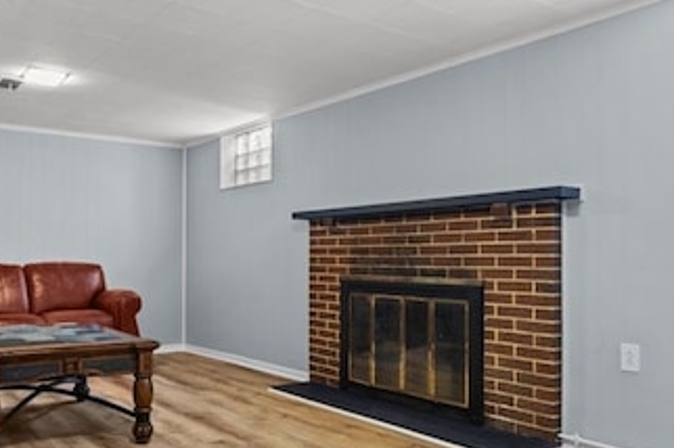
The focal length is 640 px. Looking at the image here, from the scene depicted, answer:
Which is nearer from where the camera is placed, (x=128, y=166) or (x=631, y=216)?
(x=631, y=216)

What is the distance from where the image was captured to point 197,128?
18.9 feet

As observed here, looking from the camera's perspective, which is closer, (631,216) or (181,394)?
(631,216)

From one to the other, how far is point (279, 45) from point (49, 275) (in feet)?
9.85

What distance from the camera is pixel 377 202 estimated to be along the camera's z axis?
4478 mm

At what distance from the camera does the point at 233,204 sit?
5807 mm

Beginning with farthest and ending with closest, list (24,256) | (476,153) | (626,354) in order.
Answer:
(24,256), (476,153), (626,354)

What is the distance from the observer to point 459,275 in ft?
12.6

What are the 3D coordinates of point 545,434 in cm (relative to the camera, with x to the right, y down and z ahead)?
(103, 108, 342)

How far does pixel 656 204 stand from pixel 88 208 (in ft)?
15.0

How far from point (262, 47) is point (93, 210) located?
2.96 m

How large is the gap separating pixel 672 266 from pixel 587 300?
41cm

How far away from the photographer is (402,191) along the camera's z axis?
14.2 feet

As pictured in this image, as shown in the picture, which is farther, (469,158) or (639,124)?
(469,158)

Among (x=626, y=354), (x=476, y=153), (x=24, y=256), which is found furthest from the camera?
(x=24, y=256)

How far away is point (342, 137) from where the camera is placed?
4.78m

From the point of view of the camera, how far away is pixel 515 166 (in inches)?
148

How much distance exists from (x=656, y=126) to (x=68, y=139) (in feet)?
15.3

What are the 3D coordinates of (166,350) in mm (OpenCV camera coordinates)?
(-1707, 1259, 6080)

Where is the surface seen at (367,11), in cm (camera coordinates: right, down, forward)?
(12, -102, 328)

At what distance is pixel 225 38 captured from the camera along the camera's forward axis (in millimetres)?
3540

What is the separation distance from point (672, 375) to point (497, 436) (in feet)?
2.75

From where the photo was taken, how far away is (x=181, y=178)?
21.3 feet
